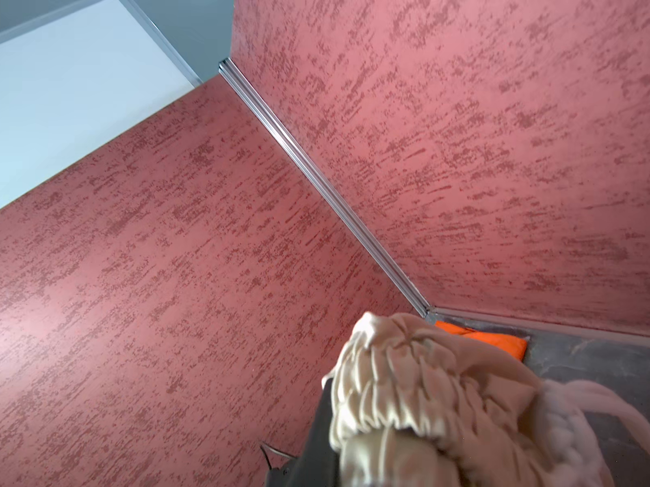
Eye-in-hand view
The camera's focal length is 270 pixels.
[request] Find how much deeper the spot at pixel [144, 228] is than the spot at pixel [512, 39] in this image. Round it.
[reply] 37 centimeters
[request] please estimate depth for the spot at pixel [223, 246]
Round it.
[reply] 74 centimeters
[request] What is the distance between the spot at pixel [512, 39] and the spot at pixel [574, 45], measured point to point? Round it.
[reply] 6 centimeters
